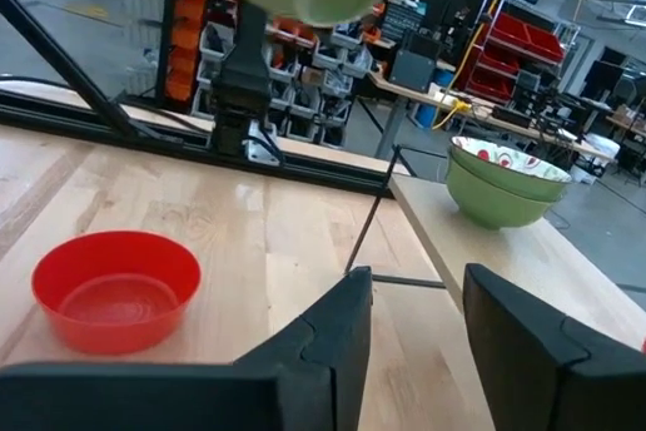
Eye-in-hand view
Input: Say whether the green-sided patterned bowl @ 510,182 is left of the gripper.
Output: No.
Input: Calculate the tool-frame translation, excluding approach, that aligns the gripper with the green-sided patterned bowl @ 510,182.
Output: 10.0 cm right / 3.9 cm down.
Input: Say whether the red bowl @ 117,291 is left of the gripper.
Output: Yes.
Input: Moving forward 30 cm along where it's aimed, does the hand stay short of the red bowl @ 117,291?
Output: No.
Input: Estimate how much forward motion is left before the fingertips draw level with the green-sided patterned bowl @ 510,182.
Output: 22.5 cm.
